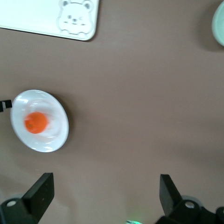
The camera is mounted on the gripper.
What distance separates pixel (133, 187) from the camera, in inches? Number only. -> 24.4
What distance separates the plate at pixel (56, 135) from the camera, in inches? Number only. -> 25.3
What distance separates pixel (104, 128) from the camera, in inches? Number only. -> 23.5
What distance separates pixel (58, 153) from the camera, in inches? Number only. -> 26.6
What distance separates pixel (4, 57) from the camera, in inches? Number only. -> 25.3
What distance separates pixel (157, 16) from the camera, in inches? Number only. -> 18.7
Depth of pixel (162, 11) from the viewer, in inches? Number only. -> 18.4
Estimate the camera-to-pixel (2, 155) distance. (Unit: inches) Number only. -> 30.0
